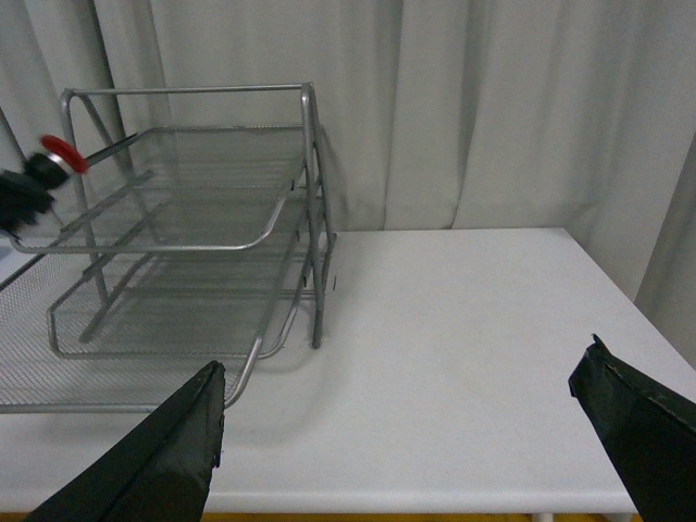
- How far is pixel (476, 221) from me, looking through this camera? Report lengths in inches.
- Roughly 28.4 inches.
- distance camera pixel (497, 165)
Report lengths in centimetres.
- Roughly 67.2 centimetres.
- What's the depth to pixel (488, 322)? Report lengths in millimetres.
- Roughly 529 millimetres.
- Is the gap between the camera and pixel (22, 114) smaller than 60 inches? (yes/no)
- Yes.
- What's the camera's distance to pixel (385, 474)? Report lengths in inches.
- Roughly 14.2 inches.
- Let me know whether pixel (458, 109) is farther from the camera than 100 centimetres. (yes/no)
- No.
